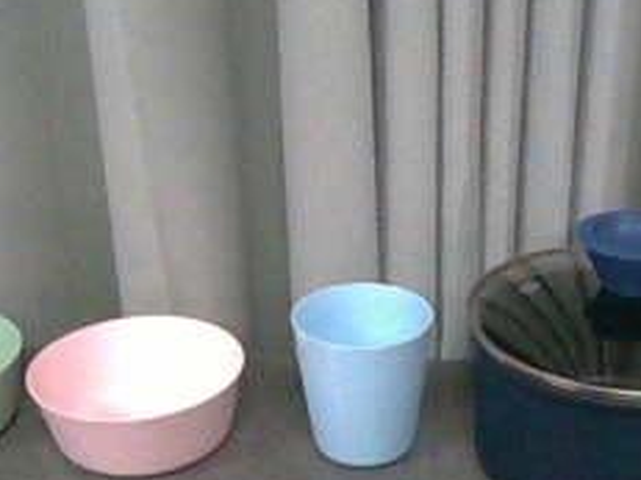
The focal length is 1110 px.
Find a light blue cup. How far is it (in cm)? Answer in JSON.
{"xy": [370, 398], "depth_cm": 58.1}
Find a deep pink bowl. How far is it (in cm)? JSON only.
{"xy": [137, 392], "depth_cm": 65.2}
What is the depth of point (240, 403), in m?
0.66
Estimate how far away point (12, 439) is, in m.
0.62
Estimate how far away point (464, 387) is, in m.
0.68
